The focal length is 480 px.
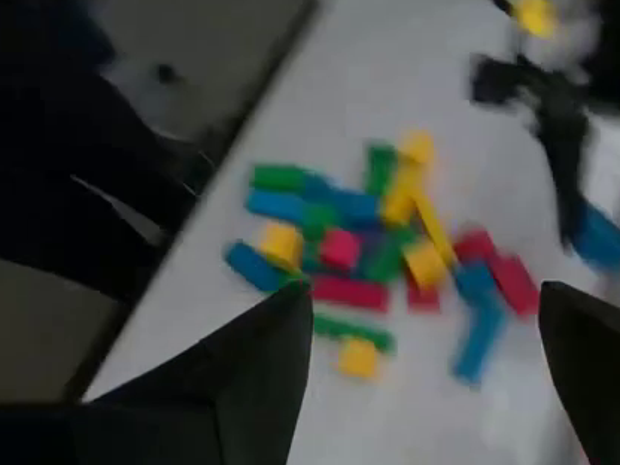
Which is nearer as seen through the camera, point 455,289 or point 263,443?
point 263,443

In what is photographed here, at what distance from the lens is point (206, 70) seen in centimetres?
170.0

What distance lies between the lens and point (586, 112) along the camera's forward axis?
0.23 meters

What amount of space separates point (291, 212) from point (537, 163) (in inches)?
10.69

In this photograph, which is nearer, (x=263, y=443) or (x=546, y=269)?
(x=263, y=443)

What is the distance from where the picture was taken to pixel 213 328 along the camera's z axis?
0.52m

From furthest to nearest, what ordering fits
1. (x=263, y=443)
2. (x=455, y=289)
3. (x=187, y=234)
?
(x=187, y=234) → (x=455, y=289) → (x=263, y=443)

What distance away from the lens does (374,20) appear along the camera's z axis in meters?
0.64

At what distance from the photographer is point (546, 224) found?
1.528 ft

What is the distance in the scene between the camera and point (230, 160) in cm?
60.6

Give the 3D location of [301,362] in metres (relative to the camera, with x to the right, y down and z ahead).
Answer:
(-0.001, 0.028, 0.106)

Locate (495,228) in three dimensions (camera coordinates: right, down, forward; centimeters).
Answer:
(19.1, -0.4, 47.8)

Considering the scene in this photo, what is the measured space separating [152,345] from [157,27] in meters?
1.64

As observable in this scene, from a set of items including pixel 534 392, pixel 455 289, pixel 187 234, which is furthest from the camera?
pixel 187 234

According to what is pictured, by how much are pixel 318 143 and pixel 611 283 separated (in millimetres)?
352

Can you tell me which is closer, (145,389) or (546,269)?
(145,389)

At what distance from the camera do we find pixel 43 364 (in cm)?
148.3

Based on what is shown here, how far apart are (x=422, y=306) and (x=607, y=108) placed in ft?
0.85

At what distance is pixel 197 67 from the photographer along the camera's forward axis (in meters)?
1.72

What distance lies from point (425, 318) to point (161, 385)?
1.393 ft

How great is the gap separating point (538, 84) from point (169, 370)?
0.24 m

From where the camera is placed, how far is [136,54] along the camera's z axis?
1819 millimetres

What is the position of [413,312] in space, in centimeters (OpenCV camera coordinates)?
(10.2, 7.8, 46.9)
